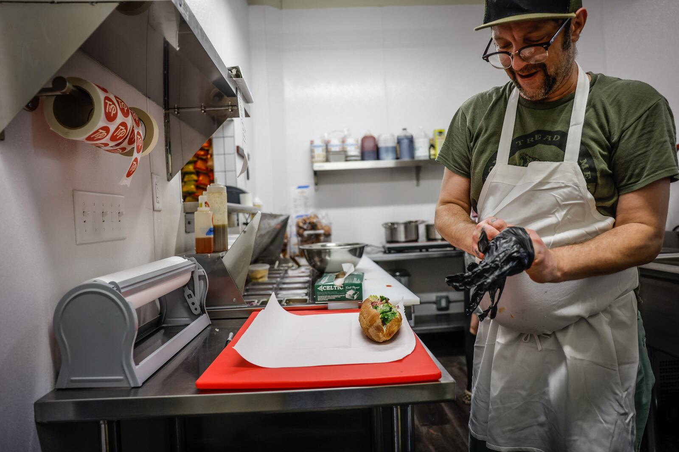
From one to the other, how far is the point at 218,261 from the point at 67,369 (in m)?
0.55

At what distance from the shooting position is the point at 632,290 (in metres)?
1.15

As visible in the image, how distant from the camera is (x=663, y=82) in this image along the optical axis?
3.01 m

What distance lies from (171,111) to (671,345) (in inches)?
95.2

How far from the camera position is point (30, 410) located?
31.3 inches

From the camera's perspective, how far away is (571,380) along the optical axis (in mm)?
1090

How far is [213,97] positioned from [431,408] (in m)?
2.30

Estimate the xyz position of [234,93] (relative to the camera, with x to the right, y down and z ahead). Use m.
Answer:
(-0.34, -0.43, 1.34)

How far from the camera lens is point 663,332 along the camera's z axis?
200 centimetres

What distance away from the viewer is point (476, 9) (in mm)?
4055

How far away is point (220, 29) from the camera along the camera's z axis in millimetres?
2527

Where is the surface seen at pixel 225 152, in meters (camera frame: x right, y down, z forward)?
(-0.80, -0.51, 2.90)

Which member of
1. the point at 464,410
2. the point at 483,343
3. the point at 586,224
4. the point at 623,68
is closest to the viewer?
the point at 586,224

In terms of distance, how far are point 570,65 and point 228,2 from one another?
2.49 meters

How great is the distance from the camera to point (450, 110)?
4.09 m

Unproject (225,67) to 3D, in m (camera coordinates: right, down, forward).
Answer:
(-0.33, -0.46, 1.19)

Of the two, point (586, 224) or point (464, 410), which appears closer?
point (586, 224)

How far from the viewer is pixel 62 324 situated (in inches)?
31.9

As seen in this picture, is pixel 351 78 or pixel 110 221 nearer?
pixel 110 221

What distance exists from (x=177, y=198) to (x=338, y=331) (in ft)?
3.06

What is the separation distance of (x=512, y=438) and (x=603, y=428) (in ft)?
0.76

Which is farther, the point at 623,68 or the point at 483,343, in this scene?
the point at 623,68

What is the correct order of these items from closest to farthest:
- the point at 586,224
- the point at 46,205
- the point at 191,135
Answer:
the point at 46,205 → the point at 586,224 → the point at 191,135
